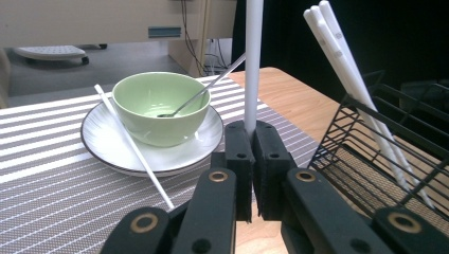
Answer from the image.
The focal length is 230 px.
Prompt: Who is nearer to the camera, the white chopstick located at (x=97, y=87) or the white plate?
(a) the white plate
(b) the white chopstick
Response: a

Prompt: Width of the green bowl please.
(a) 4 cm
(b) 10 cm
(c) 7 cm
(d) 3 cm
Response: b

